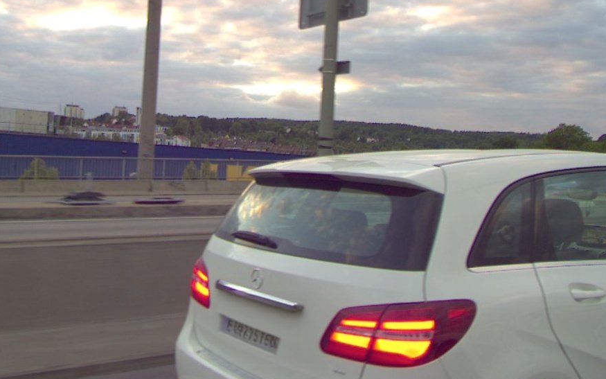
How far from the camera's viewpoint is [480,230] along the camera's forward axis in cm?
282

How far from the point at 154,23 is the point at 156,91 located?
3080 mm

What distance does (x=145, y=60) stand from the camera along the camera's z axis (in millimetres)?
31346

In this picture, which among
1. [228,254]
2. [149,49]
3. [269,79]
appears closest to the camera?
[228,254]

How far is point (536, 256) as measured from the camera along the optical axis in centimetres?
291

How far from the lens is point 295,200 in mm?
2277

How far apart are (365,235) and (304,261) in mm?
243

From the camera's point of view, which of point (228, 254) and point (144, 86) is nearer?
point (228, 254)

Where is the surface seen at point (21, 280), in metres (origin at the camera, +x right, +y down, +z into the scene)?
(-2.14, 0.67, 4.97)

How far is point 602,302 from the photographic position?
3070mm

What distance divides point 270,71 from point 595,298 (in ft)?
5.70

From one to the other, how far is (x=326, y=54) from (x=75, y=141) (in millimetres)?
42857

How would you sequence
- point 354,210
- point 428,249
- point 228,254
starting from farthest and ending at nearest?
point 428,249 → point 354,210 → point 228,254

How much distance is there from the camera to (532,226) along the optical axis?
2.96m

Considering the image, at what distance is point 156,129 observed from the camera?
3167 cm

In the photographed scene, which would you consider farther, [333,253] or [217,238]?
[333,253]

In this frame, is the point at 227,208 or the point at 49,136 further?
the point at 49,136

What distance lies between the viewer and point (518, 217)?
2902mm

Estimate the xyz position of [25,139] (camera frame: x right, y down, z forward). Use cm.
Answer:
(-2315, -398, 5447)

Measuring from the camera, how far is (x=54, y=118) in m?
68.3

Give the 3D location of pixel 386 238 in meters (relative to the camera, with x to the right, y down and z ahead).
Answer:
(0.30, 0.17, 2.58)

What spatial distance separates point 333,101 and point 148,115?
14.2 meters

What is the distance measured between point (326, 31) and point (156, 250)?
18283 mm
